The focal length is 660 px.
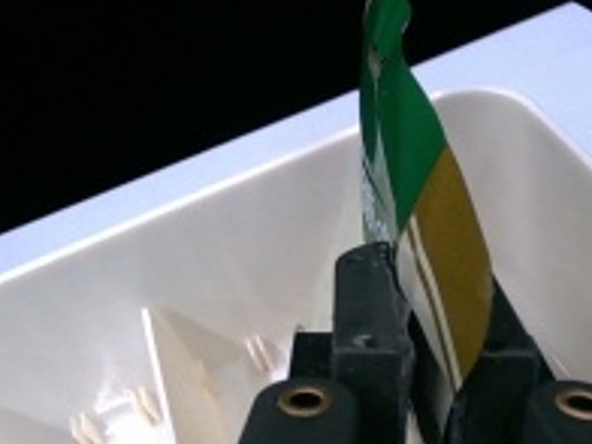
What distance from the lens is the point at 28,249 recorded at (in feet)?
1.218

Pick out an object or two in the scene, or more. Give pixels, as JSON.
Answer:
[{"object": "packet", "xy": [412, 173]}]

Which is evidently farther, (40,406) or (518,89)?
(518,89)

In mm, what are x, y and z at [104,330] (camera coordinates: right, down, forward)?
(-69, 39, 240)

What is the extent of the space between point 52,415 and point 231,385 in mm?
70

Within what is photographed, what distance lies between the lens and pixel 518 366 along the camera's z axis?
2.95 inches

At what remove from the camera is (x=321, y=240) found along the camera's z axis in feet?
0.803

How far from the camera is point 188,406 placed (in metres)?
0.220

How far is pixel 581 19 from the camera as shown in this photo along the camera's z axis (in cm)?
39.6

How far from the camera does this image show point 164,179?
383 millimetres

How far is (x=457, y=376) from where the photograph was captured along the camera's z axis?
0.253 feet

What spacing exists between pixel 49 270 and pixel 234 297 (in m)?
0.066

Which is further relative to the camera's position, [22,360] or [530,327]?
[530,327]

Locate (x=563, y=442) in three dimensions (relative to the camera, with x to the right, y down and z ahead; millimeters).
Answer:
(26, 21, 60)

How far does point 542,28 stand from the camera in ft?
1.310

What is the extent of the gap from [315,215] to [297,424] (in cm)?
17.4

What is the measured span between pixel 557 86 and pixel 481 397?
1.064 ft

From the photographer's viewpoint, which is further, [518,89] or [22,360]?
[518,89]
